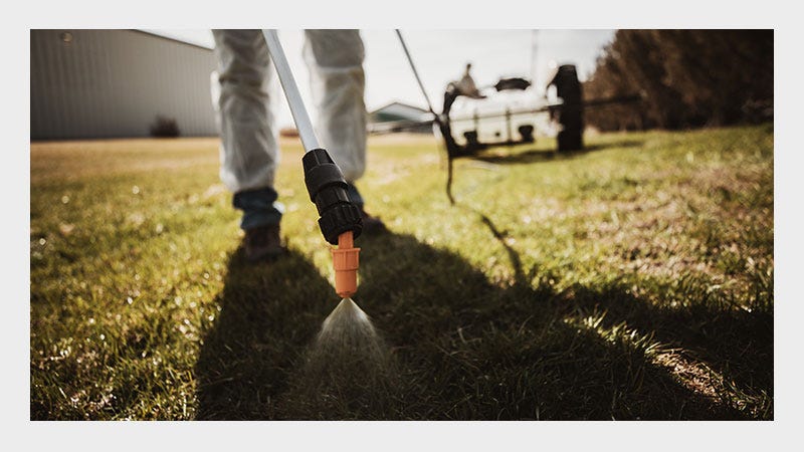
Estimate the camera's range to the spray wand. It's 413 mm away.
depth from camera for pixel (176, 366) The depth is 579 mm.
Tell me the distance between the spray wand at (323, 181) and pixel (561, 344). It's about 327 mm.
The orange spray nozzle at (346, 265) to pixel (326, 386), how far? About 193 mm apart.
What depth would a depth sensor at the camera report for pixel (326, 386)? Depth: 537 mm.
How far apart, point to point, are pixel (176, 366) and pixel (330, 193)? Around 325 mm, point to point.
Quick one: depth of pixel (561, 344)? I'd say 556 mm.
